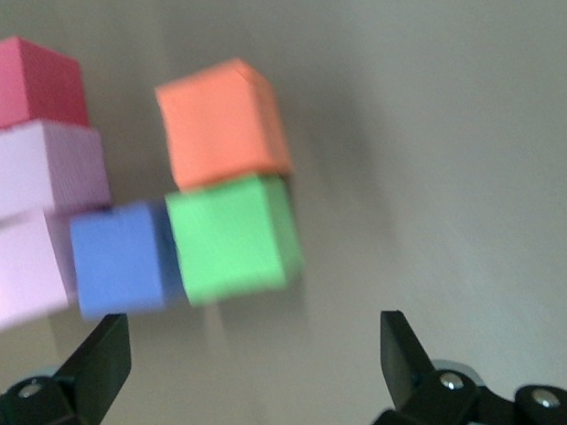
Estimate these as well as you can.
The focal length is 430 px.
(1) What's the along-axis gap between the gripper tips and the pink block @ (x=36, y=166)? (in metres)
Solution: 0.116 m
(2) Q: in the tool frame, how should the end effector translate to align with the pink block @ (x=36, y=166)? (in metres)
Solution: left by 0.147 m and up by 0.045 m
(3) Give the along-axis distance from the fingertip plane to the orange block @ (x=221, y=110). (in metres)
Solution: 0.092 m
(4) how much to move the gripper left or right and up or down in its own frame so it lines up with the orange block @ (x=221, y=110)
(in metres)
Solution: left by 0.024 m and up by 0.080 m
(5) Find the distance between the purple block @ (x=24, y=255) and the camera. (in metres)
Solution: 0.266 m
